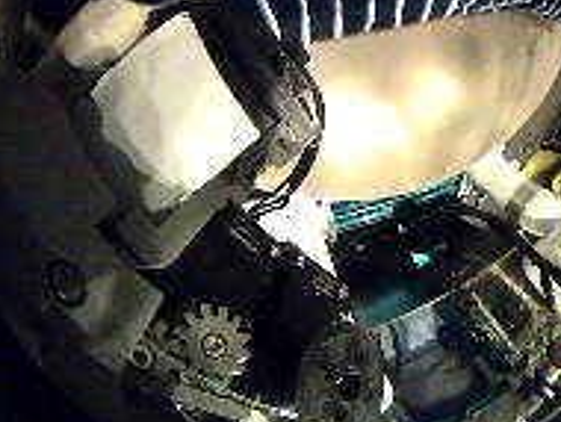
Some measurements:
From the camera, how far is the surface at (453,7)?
Estimated at 115 millimetres.
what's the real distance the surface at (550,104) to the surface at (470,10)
About 2563 millimetres, straight-line.
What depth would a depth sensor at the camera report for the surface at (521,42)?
It's 132 millimetres away.
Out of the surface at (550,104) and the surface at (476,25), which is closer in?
The surface at (476,25), I think.
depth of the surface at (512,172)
About 314 millimetres from the camera.
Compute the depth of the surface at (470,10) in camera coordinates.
Around 114 millimetres.
